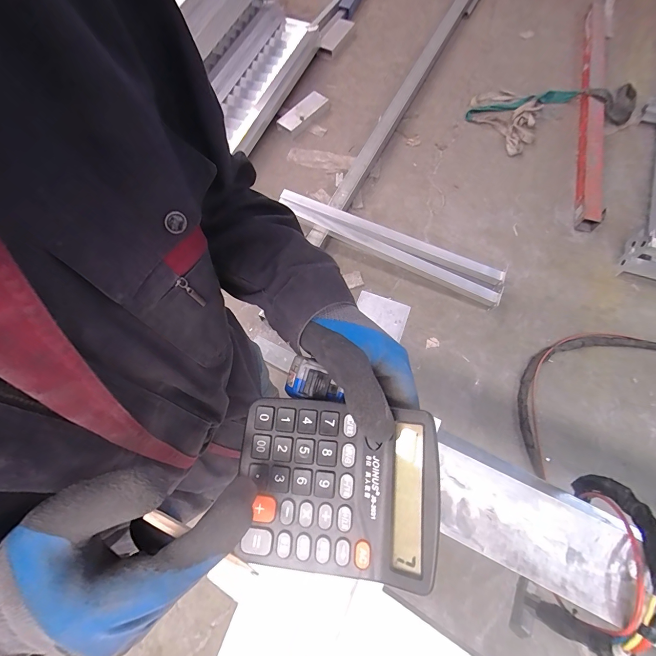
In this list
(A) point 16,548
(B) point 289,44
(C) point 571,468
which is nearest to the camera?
(A) point 16,548

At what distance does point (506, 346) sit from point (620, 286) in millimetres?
602

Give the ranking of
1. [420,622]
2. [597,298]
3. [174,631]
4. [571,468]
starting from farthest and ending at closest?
[597,298]
[571,468]
[174,631]
[420,622]

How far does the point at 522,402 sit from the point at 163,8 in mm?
1494

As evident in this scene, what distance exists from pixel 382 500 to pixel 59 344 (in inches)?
8.82

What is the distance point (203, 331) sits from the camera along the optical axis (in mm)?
297

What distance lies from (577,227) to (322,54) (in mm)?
1764

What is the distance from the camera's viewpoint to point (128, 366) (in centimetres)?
23.5

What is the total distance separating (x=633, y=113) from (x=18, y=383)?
2.541m

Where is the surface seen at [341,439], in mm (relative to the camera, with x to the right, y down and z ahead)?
(10, 84, 254)

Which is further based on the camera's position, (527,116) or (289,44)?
(289,44)

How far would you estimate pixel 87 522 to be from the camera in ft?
0.574

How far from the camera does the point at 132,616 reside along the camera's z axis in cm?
16.6

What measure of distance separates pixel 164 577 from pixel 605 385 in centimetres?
164.8

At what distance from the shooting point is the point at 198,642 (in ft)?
3.600

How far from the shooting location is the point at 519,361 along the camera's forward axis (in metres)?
1.376

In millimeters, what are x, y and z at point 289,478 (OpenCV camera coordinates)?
(-29, 113, 252)

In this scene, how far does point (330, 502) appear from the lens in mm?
245

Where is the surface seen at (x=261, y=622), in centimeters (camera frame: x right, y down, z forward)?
(-11.3, 50.2, 57.5)

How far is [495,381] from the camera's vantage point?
1366mm

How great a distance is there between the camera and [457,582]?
46.08 inches

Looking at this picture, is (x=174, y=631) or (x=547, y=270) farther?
(x=547, y=270)

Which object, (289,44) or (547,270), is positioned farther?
(289,44)
